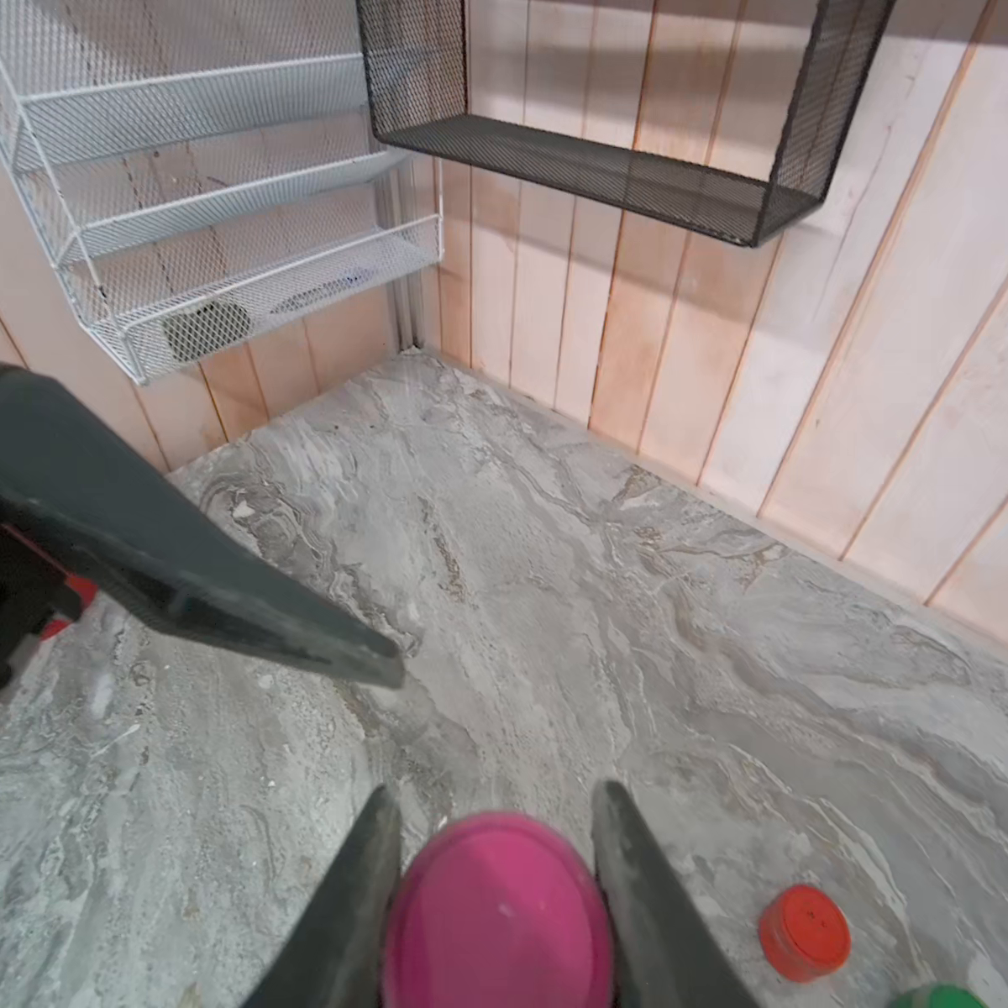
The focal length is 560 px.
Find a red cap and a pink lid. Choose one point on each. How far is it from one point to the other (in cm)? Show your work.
Red cap: at (805, 939), depth ≈ 27.5 cm
Pink lid: at (497, 936), depth ≈ 7.5 cm
Difference across the image ≈ 21.0 cm
Depth difference = 27.5 - 7.5 = 20.0 cm
Distance = √(difference across the image² + depth difference²) = √(21.0² + 20.0²) = 29.0 cm
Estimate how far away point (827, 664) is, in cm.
41.7
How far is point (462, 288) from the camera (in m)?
0.69
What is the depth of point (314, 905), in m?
0.07
